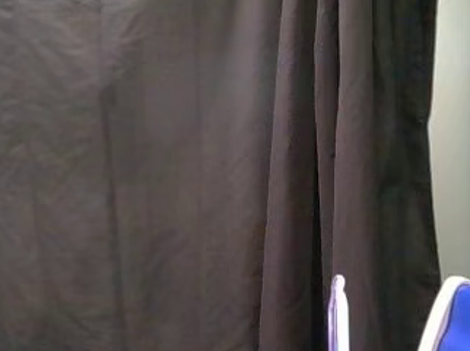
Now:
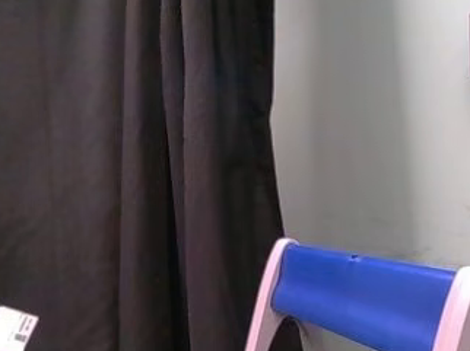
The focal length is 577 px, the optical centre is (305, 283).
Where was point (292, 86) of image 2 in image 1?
[452, 96]
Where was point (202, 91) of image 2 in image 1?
[356, 102]
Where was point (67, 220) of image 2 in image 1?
[213, 237]
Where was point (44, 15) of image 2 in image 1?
[201, 31]
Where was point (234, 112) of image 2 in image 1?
[390, 125]
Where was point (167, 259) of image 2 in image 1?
[310, 282]
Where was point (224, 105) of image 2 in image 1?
[379, 118]
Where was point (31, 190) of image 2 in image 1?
[180, 205]
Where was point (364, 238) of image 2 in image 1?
out of view
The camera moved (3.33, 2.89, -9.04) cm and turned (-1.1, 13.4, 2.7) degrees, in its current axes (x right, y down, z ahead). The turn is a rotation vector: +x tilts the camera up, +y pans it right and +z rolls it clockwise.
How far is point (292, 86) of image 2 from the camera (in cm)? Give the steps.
Same point in image 1: (452, 96)
Lens distortion: small
Without the rotation = (452, 96) rotated by (1.1, -13.4, -2.7) degrees = (306, 86)
Shift in x = 306 − 292 = 14 px
Pixels from centre = 306 − 305 = 1 px
Depth = (focal length × move right − pixels from centre × move ahead) ÷ shift = (577 × 3.33 − 1 × (-9.04)) ÷ 14 = (1921.41 − (-9.04)) ÷ 14 = 1930.45 ÷ 14 = 137.9 cm
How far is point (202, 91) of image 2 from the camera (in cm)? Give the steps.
Same point in image 1: (356, 102)
Lens distortion: small
Without the rotation = (356, 102) rotated by (1.1, -13.4, -2.7) degrees = (211, 89)
Shift in x = 211 − 202 = 9 px, too small to triangulate
Depth by eye ≈ 99.6 cm
